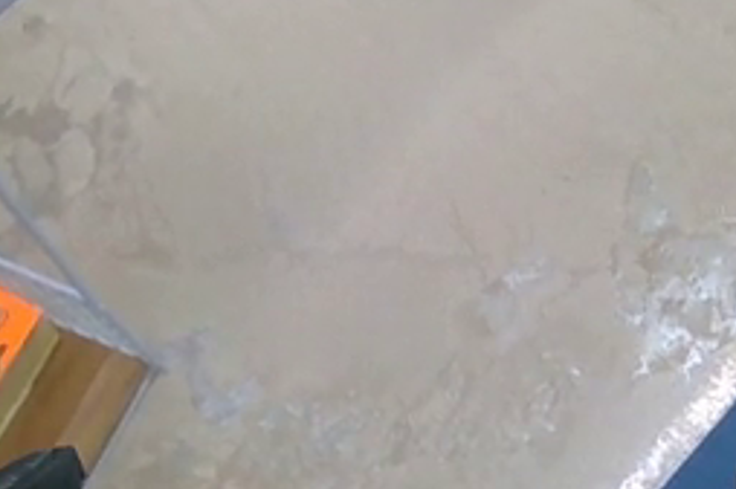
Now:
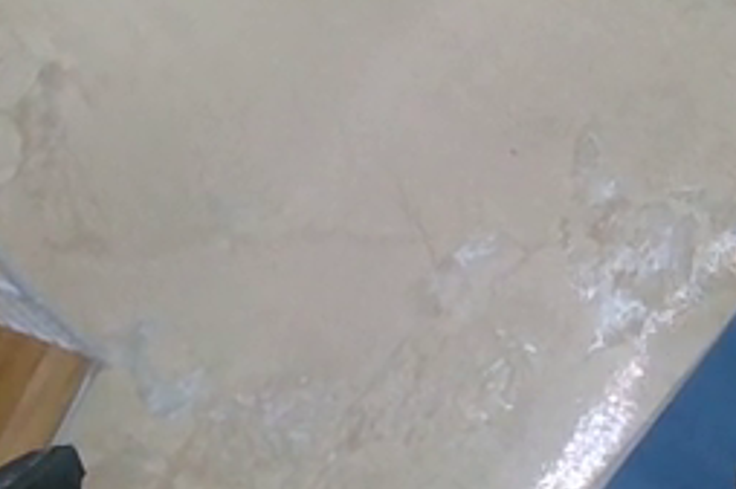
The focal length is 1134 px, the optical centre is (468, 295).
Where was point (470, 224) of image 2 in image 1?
[521, 248]
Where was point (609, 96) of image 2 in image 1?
[664, 127]
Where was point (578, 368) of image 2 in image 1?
[621, 394]
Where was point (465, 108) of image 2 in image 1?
[521, 134]
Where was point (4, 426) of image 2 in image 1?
[65, 426]
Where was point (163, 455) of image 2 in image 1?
[214, 461]
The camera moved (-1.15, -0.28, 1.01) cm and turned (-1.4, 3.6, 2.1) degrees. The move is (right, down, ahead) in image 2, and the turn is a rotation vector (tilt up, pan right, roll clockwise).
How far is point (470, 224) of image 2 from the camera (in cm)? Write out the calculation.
Match in image 1: (521, 248)
Lens distortion: small
Corrected for the turn = (521, 248) rotated by (1.4, -3.6, -2.1) degrees = (447, 220)
Shift in x = 447 - 470 = -23 px
Pixels from centre = 447 - 468 = -21 px
Depth = (focal length * move right - pixels from centre * move ahead) / shift = (1134 * (-1.15) - (-21) * 1.01) / (-23) = (-1304.1 - (-21.21)) / (-23) = -1282.89 / (-23) = 55.8 cm
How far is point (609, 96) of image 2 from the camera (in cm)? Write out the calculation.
Match in image 1: (664, 127)
Lens distortion: small
Corrected for the turn = (664, 127) rotated by (1.4, -3.6, -2.1) degrees = (585, 94)
Shift in x = 585 - 609 = -24 px
Pixels from centre = 585 - 468 = 117 px
Depth = (focal length * move right - pixels from centre * move ahead) / shift = (1134 * (-1.15) - 117 * 1.01) / (-24) = (-1304.1 - 118.17) / (-24) = -1422.27 / (-24) = 59.3 cm
